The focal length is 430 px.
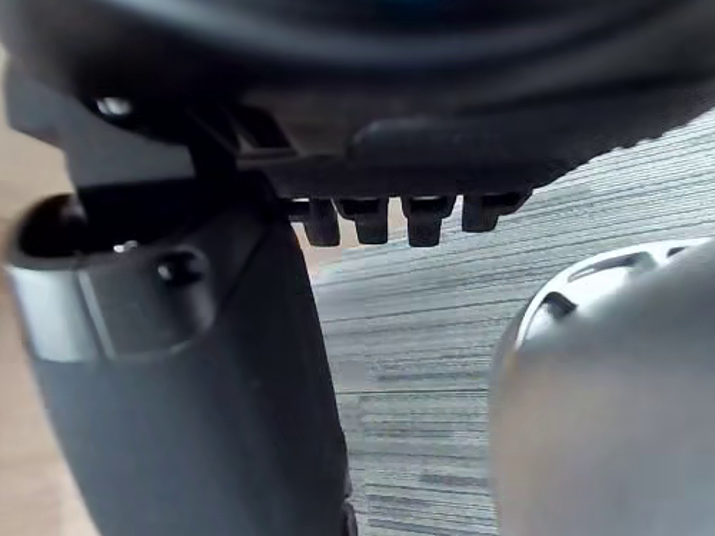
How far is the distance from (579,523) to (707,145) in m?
0.548

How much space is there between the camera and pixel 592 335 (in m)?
0.130

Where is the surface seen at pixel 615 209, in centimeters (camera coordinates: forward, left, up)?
(52.3, -31.6, 7.1)

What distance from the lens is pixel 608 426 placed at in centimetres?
11.1

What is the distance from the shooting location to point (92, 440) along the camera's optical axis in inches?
2.03

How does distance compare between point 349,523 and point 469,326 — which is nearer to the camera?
point 349,523

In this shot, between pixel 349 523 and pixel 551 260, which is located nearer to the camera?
pixel 349 523

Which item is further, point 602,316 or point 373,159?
point 602,316

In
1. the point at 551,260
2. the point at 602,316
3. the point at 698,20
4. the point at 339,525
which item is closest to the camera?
the point at 698,20

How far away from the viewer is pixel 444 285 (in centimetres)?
61.6

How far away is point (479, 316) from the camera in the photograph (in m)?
0.583

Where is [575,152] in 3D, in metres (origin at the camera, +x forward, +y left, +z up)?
(0.063, -0.032, 0.017)

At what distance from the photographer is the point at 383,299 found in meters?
0.659

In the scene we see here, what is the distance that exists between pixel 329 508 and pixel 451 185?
0.184 ft

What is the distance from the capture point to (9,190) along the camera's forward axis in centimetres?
37.9

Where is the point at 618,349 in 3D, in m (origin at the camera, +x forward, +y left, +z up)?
(0.117, -0.073, -0.023)

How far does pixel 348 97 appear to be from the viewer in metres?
0.050

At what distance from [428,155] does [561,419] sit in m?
0.105

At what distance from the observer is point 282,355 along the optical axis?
0.198ft

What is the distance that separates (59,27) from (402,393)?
24.40 inches

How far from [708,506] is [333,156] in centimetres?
10.8

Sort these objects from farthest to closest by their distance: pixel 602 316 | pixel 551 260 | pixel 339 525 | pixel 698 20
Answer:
pixel 551 260 > pixel 602 316 > pixel 339 525 > pixel 698 20

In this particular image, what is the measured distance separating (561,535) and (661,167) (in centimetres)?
53.0
